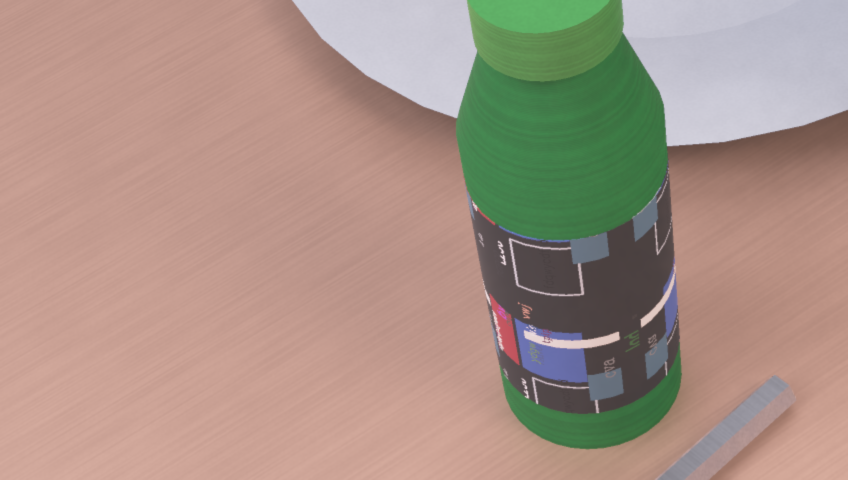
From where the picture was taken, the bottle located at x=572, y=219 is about 15.6 inches away.
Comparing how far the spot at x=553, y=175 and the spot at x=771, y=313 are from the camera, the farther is the spot at x=771, y=313.
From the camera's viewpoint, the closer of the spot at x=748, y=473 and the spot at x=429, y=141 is the spot at x=748, y=473.
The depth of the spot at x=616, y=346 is 17.0 inches.
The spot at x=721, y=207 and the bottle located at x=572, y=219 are 4.6 inches apart.
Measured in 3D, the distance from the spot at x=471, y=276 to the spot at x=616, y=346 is 3.0 inches.
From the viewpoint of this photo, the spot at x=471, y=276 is 19.7 inches away.
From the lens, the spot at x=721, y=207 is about 19.8 inches away.
